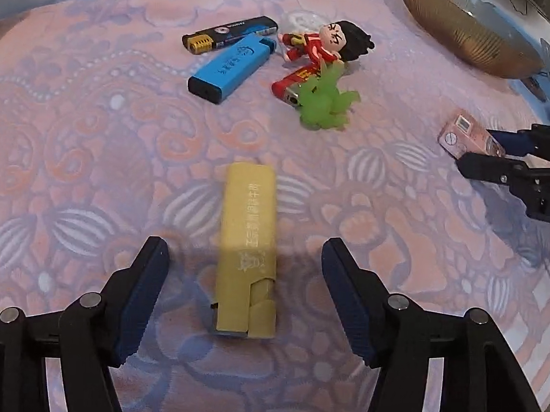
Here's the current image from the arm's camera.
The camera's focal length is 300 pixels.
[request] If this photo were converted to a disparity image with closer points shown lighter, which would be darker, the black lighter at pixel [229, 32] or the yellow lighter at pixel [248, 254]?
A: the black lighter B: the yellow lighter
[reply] A
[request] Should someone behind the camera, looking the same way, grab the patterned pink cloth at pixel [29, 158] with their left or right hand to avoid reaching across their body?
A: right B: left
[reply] B
